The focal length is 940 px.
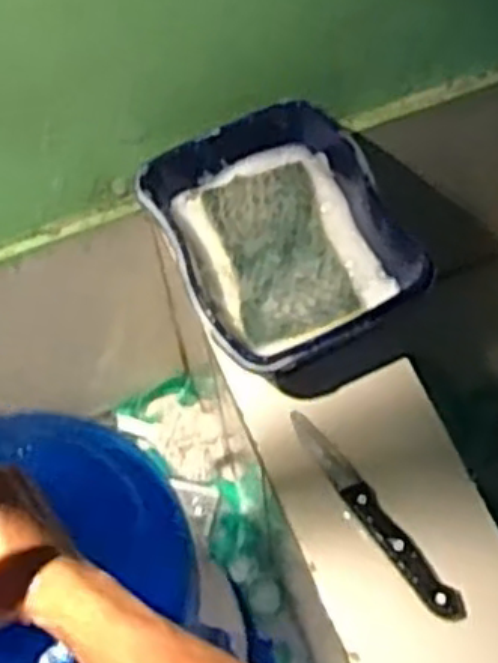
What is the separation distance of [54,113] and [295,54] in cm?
19.6

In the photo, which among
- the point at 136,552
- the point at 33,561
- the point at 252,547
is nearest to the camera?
the point at 33,561

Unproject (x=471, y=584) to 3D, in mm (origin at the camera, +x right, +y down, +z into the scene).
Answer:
(153, 173, 643)

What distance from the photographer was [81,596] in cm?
52.0

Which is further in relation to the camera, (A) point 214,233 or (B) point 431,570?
(A) point 214,233

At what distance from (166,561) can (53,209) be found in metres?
0.303

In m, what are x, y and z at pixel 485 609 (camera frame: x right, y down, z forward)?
(0.160, 0.188, 0.634)

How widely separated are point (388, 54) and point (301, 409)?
0.311 metres

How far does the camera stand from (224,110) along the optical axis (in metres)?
0.765

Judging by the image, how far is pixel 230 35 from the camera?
717 millimetres

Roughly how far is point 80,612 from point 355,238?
354 millimetres

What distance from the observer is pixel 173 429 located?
3.370 feet

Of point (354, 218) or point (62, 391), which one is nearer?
point (354, 218)

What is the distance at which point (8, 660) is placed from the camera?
59.6 centimetres

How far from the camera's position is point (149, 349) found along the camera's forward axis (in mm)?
1104

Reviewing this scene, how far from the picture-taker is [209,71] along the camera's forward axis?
0.735m

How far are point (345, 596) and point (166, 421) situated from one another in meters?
0.424

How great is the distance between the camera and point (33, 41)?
651 millimetres

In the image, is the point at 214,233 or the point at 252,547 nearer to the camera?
the point at 214,233

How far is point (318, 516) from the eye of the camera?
666 millimetres

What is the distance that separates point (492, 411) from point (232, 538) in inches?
13.17

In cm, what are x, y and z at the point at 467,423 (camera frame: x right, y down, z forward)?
(25.1, 10.6, 107.3)

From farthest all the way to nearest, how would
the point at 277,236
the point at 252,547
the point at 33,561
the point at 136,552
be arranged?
the point at 252,547 > the point at 277,236 > the point at 136,552 > the point at 33,561
